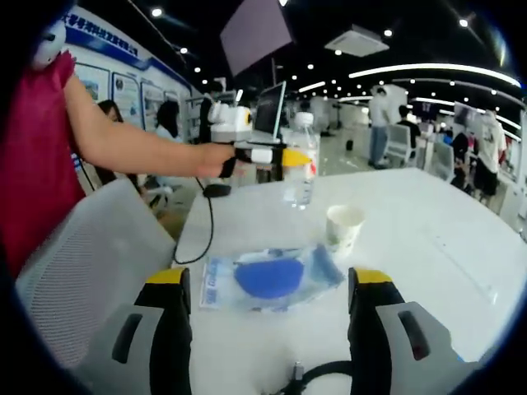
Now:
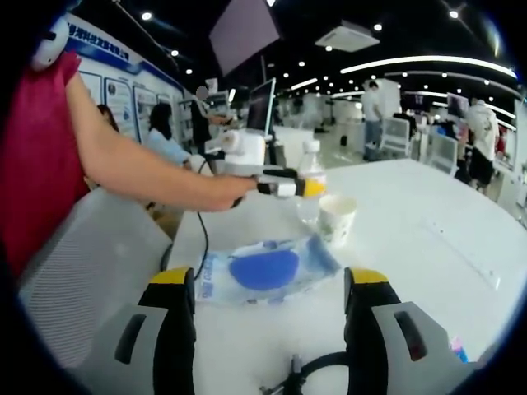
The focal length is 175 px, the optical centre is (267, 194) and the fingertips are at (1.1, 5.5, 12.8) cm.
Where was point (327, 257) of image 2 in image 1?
[332, 268]
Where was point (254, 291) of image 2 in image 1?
[258, 299]
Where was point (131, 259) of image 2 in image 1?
[133, 261]
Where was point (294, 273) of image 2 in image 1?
[298, 282]
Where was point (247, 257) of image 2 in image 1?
[252, 264]
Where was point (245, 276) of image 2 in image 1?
[250, 284]
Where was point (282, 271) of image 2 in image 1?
[286, 280]
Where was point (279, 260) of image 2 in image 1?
[284, 268]
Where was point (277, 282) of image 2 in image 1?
[282, 291]
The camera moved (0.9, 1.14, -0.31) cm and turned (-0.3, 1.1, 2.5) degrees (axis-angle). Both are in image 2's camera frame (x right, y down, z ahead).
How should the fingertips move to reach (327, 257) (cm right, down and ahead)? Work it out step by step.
Same point in image 1: (332, 268)
Lens distortion: too large to triangulate
Depth by eye ≈ 24.6 cm
Right of the camera ≈ 9.3 cm
Down from the camera ≈ 9.9 cm
Offset = (right, down, depth) - fingertips = (9.3, 9.9, 24.6) - (1.1, 5.5, 12.8) = (8.2, 4.4, 11.8) cm
Between the fingers? no
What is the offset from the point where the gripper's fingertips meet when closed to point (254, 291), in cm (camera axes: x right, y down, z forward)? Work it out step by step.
Same point in image 1: (258, 299)
Lens distortion: too large to triangulate
Depth by eye ≈ 22.1 cm
Right of the camera ≈ -1.9 cm
Down from the camera ≈ 14.0 cm
Offset = (right, down, depth) - fingertips = (-1.9, 14.0, 22.1) - (1.1, 5.5, 12.8) = (-3.0, 8.5, 9.3) cm
Between the fingers? no
